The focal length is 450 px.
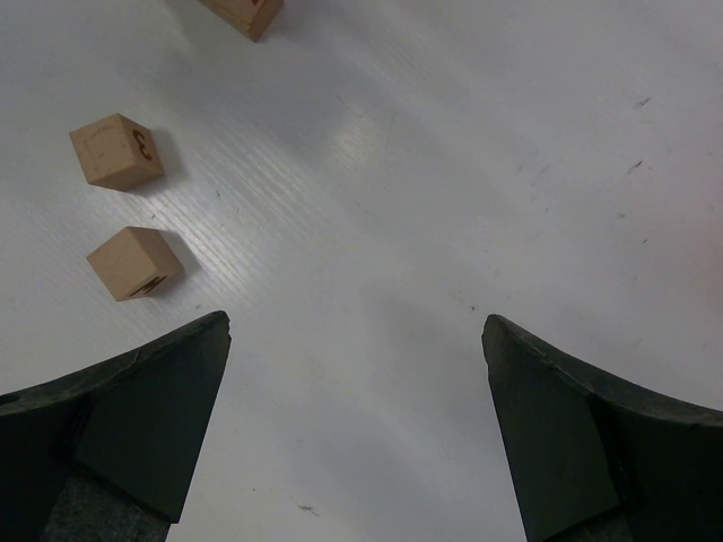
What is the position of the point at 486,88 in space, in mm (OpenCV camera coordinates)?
(66, -103, 253)

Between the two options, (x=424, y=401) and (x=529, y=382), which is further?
(x=424, y=401)

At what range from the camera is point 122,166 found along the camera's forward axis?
0.762ft

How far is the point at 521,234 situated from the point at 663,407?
190 mm

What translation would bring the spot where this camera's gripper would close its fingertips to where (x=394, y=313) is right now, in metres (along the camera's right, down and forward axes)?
(0.019, 0.007, 0.110)

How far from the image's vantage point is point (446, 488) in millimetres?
261

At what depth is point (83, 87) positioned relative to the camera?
10.31 inches

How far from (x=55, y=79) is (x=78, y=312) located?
140 mm

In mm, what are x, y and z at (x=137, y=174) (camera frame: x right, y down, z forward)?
(-130, -52, 246)

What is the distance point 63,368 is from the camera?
26.8 cm

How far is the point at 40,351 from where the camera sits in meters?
0.268

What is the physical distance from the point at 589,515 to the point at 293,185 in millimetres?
221

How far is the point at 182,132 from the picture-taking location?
0.855 feet

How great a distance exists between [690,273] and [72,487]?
0.295 m

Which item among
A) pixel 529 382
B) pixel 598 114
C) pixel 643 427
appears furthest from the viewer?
pixel 598 114

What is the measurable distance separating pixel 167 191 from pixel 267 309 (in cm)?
9.2

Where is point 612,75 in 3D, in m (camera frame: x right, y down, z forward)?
(0.138, -0.110, 0.250)

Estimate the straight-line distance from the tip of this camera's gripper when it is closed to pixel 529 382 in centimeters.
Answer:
6.2

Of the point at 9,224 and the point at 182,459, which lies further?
the point at 9,224

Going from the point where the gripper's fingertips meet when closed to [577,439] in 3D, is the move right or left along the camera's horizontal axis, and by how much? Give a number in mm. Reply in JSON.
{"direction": "right", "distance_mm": 43}

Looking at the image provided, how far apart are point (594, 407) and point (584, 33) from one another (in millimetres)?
250

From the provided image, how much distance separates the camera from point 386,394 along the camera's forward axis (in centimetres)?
26.1

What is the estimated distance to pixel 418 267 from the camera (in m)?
0.258

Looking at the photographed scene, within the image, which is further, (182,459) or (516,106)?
(516,106)

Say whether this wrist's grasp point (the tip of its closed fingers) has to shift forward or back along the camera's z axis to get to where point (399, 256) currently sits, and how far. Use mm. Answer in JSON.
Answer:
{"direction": "forward", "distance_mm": 109}

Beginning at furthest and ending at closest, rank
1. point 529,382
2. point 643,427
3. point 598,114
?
point 598,114 → point 529,382 → point 643,427

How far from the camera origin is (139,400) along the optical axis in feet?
0.308
